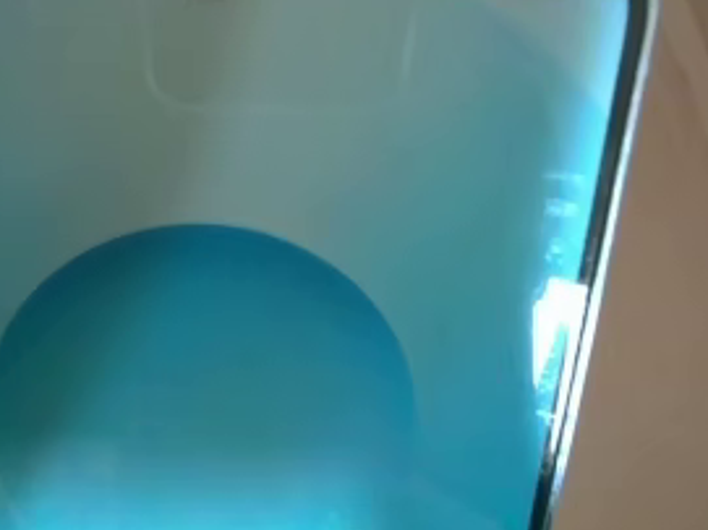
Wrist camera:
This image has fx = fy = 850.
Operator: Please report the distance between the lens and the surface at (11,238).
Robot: 7.0 centimeters
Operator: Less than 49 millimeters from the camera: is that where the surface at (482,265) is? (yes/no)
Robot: no
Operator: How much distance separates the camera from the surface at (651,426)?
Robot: 89.0 centimeters
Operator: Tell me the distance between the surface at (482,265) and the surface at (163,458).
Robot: 3.4 centimeters
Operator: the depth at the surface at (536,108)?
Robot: 7.3 centimeters
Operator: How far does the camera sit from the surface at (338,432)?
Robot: 8.0 centimeters
